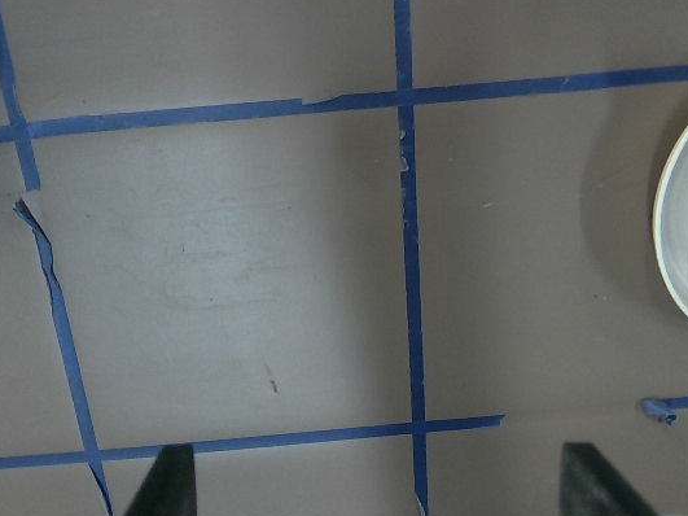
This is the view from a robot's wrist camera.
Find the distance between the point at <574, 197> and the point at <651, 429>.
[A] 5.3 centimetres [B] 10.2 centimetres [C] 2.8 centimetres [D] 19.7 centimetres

D

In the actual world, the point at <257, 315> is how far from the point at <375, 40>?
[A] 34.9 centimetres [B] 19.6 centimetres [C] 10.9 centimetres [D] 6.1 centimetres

B

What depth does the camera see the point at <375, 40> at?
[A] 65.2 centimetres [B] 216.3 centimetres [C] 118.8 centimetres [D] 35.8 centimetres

D

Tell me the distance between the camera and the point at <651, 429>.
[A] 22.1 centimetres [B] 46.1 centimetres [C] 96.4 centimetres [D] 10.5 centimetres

B

